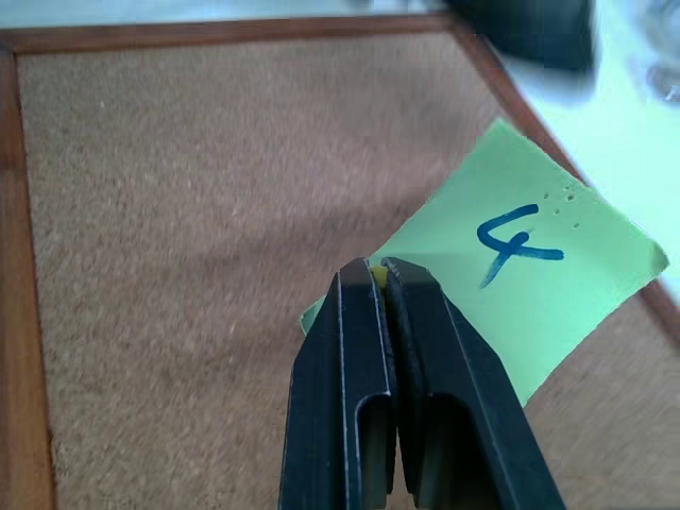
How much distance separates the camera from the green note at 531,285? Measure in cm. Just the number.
10.4

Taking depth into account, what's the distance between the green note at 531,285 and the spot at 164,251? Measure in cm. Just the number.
13.7

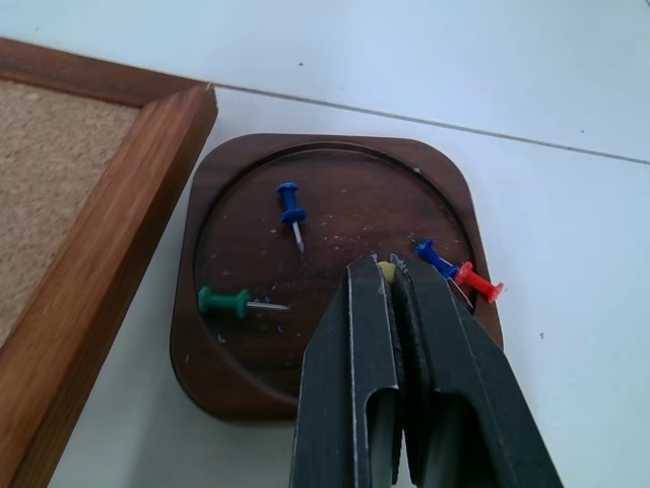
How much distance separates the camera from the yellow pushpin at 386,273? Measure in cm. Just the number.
8.6

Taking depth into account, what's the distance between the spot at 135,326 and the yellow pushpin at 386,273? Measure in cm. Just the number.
7.5

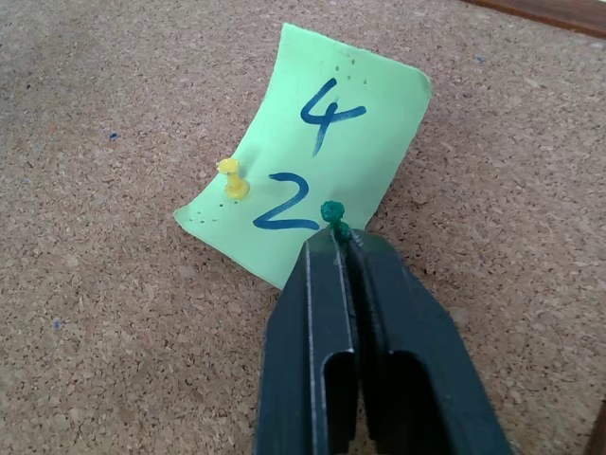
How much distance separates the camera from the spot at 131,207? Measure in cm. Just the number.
12.3

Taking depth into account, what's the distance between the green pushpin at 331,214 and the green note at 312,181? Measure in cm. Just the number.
2.0

